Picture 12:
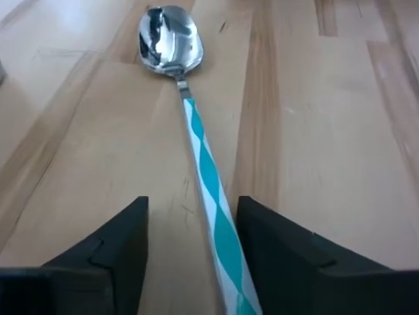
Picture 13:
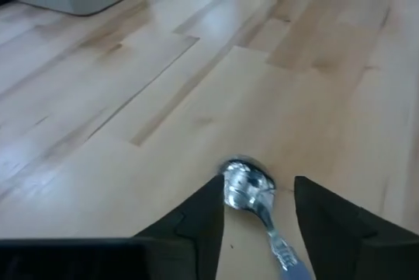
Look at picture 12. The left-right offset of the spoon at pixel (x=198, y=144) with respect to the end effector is 0.3 centimeters right.
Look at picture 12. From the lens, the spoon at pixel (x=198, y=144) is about 12.6 centimeters away.
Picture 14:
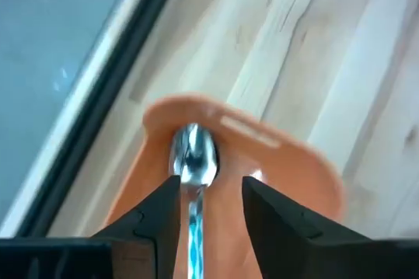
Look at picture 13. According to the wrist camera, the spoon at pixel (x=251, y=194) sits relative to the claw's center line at 2.4 centimeters down.
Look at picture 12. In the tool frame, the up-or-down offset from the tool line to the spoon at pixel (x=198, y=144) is 1.9 centimeters up.
